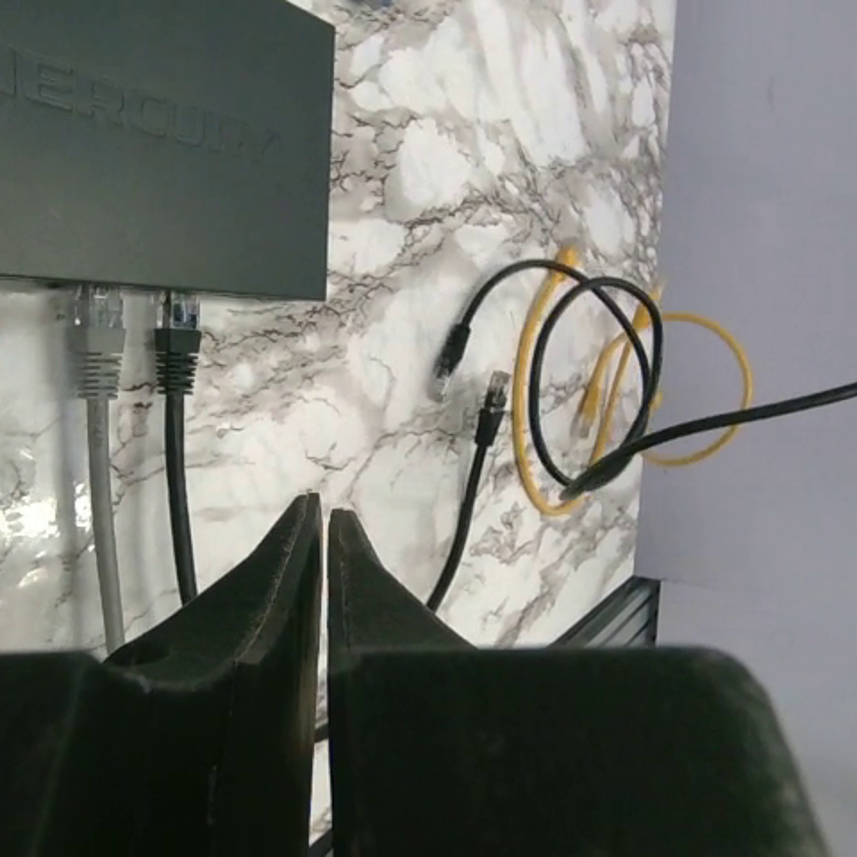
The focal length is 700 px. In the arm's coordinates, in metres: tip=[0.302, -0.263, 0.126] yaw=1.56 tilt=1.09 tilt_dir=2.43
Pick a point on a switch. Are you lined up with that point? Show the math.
Switch: at (63, 143)
Spot straight below the gripper: (57, 467)
Gap right in the image: about -0.008 m
Gap up in the image: about 0.091 m
Image right, in the arm's axes = (cos(yaw), sin(yaw)) = (cos(1.56), sin(1.56)) = (0.011, 1.000)
Image up, in the arm's axes = (-sin(yaw), cos(yaw)) = (-1.000, 0.011)
Move = gap right * image right + gap up * image up = -0.008 * (0.011, 1.000) + 0.091 * (-1.000, 0.011) = (-0.091, -0.007) m
Goal = tip + move = (0.302, -0.263) + (-0.091, -0.007) = (0.211, -0.270) m
Length of the move = sqrt((-0.091)^2 + (-0.007)^2) = 0.091 m
Lined up (within 0.02 m)? 0.091 >= 0.02, so no
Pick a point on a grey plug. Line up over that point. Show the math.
Grey plug: at (95, 343)
Spot straight below the gripper: (57, 467)
Gap right in the image: about 0.005 m
Gap up in the image: about 0.039 m
Image right, in the arm's axes = (cos(yaw), sin(yaw)) = (cos(1.56), sin(1.56)) = (0.011, 1.000)
Image up, in the arm's axes = (-sin(yaw), cos(yaw)) = (-1.000, 0.011)
Move = gap right * image right + gap up * image up = 0.005 * (0.011, 1.000) + 0.039 * (-1.000, 0.011) = (-0.039, 0.005) m
Goal = tip + move = (0.302, -0.263) + (-0.039, 0.005) = (0.263, -0.258) m
Length of the move = sqrt((-0.039)^2 + 0.005^2) = 0.039 m
Lined up already (within 0.02 m)? 0.039 >= 0.02, so no
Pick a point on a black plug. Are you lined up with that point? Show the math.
Black plug: at (177, 343)
Spot straight below the gripper: (57, 467)
Gap right in the image: about 0.034 m
Gap up in the image: about 0.038 m
Image right, in the arm's axes = (cos(yaw), sin(yaw)) = (cos(1.56), sin(1.56)) = (0.011, 1.000)
Image up, in the arm's axes = (-sin(yaw), cos(yaw)) = (-1.000, 0.011)
Move = gap right * image right + gap up * image up = 0.034 * (0.011, 1.000) + 0.038 * (-1.000, 0.011) = (-0.038, 0.034) m
Goal = tip + move = (0.302, -0.263) + (-0.038, 0.034) = (0.264, -0.229) m
Length of the move = sqrt((-0.038)^2 + 0.034^2) = 0.051 m
Lined up (within 0.02 m)? 0.051 >= 0.02, so no
